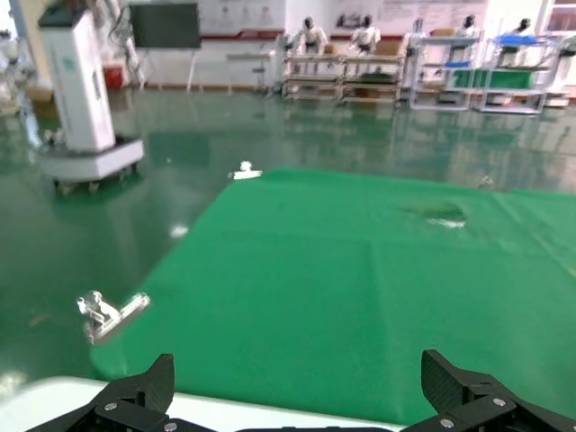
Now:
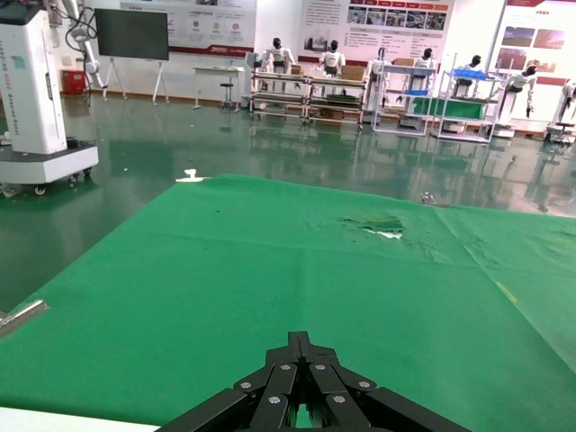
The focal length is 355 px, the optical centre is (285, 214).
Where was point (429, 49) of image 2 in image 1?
[471, 17]
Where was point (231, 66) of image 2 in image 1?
[263, 50]
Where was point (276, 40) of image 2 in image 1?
[308, 19]
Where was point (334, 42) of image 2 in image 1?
[367, 17]
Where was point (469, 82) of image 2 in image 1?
[516, 49]
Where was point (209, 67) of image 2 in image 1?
[240, 54]
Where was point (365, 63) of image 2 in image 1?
[401, 37]
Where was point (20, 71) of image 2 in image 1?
[70, 73]
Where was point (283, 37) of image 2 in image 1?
[315, 16]
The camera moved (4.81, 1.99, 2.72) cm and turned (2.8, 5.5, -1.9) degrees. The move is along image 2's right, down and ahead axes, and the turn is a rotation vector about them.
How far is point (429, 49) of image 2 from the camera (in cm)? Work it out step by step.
Match in image 1: (471, 17)
Lens distortion: small
Without the rotation = (471, 17) rotated by (-2.8, -5.5, 1.9) degrees = (431, 52)
Disparity in y = 52 - 49 = 3 px, too small to triangulate
Depth ≈ 509.4 cm
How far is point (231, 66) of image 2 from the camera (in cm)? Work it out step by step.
Match in image 1: (263, 50)
Lens distortion: small
Without the rotation = (263, 50) rotated by (-2.8, -5.5, 1.9) degrees = (234, 68)
Disparity in x = 234 - 231 = 3 px, too small to triangulate
Depth ≈ 565.5 cm
